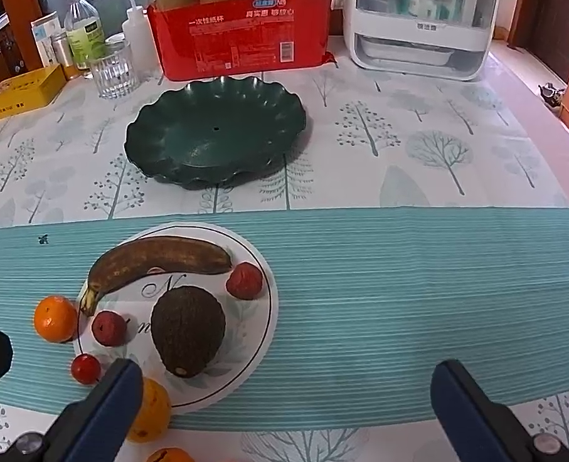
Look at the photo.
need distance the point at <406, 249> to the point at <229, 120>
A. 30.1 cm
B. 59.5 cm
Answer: A
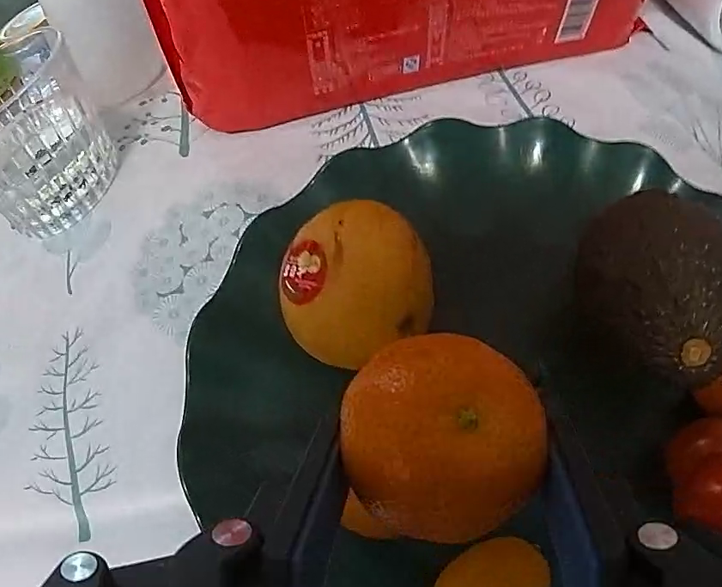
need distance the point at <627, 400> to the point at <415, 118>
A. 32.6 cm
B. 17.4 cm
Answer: B
